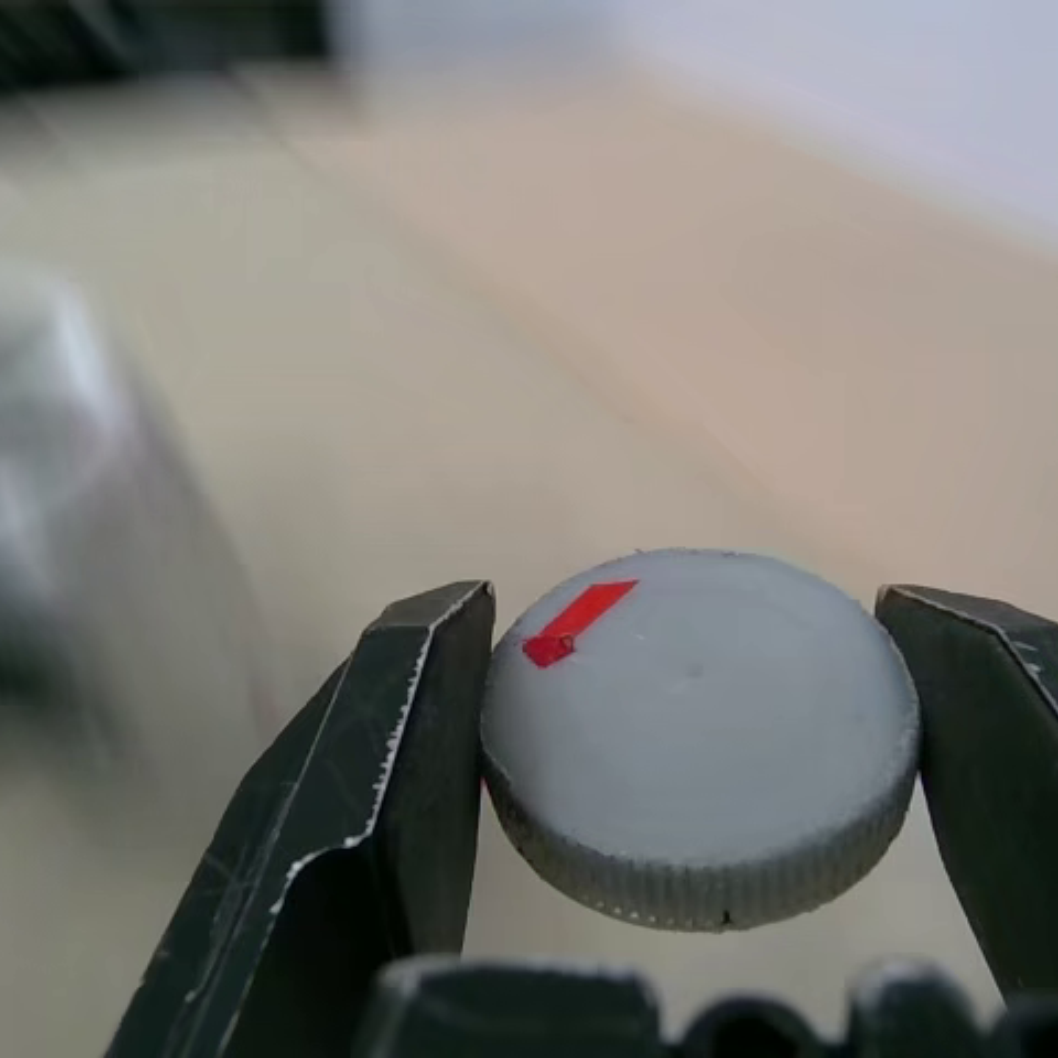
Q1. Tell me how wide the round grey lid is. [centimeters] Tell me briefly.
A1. Maybe 4 centimeters.

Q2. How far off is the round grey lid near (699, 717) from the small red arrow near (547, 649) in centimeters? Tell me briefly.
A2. Somewhere around 2 centimeters.

